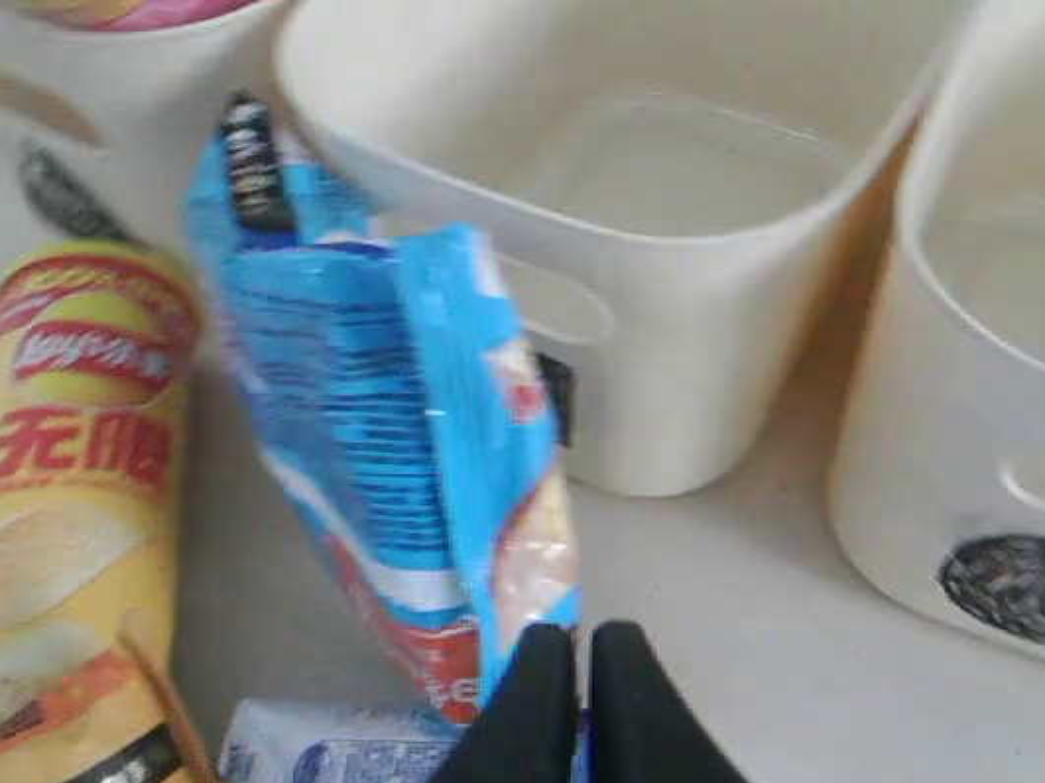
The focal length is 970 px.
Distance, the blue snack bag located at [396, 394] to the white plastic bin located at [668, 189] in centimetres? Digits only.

28.3

